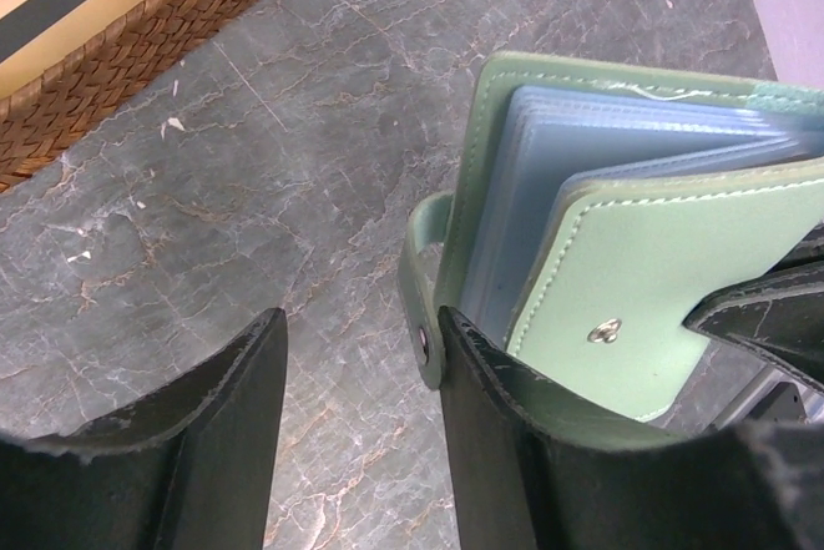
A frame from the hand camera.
left/right shift for the sage-green card holder at pixel x=655, y=232	5.8 cm to the right
sensor-to-sage-green card holder at pixel x=655, y=232 distance	10.5 cm
